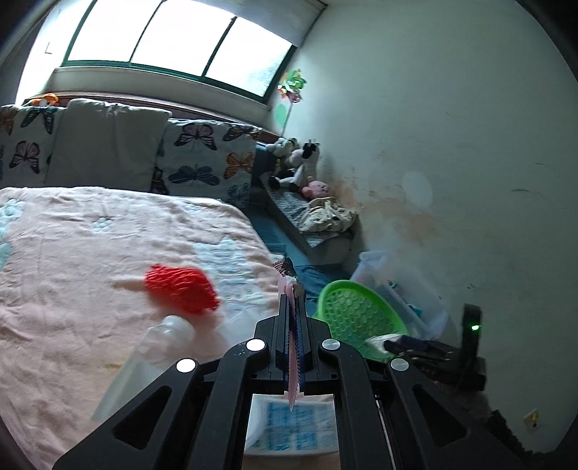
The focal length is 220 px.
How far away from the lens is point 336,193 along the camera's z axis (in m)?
1.285

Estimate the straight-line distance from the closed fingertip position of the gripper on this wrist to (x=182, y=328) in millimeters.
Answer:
172

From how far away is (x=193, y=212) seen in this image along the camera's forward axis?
466mm

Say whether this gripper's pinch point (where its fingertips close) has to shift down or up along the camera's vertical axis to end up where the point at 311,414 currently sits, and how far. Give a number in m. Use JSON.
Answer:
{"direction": "down", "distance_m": 0.140}

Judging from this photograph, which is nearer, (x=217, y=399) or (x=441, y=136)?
(x=217, y=399)

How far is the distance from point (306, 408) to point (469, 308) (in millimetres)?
231

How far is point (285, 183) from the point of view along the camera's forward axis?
1.289 metres

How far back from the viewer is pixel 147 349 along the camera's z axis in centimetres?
19.5

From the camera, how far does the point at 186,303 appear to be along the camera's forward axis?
0.809 feet

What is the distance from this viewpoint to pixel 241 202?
1.263 m

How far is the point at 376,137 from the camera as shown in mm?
1054

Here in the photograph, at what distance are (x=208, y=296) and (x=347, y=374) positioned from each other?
0.233 meters

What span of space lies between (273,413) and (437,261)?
965 millimetres

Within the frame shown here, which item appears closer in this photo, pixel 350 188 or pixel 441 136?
pixel 441 136

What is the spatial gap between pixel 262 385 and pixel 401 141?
3.969 feet

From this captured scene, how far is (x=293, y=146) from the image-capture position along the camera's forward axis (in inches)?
57.34

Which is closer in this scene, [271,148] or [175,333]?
[175,333]

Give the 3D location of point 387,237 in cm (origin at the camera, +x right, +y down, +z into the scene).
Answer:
(49.8, -4.3, 104.4)

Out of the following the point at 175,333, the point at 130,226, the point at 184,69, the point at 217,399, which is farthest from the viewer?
the point at 184,69

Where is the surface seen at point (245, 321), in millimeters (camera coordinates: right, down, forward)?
(-56, 101, 280)

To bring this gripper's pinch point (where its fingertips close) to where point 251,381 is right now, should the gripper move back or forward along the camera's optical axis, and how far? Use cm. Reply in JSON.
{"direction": "back", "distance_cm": 6.5}

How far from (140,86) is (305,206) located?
1560mm

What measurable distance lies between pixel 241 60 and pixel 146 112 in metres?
1.303

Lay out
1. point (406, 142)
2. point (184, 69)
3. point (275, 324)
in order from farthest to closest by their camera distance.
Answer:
point (184, 69) > point (406, 142) > point (275, 324)

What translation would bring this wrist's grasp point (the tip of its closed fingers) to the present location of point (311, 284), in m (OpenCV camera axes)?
(0.100, 0.133, 0.828)

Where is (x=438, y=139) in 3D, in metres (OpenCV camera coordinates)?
(0.710, -0.503, 0.789)

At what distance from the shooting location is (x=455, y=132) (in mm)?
711
